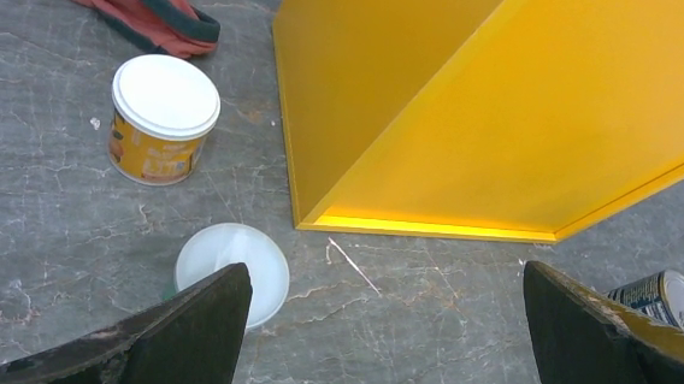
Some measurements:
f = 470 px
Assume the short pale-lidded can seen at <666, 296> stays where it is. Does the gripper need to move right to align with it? yes
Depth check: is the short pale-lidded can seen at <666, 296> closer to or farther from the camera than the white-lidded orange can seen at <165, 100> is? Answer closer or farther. farther
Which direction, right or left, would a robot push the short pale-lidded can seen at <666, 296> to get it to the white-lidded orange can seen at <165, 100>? left
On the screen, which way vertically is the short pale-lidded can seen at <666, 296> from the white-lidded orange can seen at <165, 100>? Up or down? down
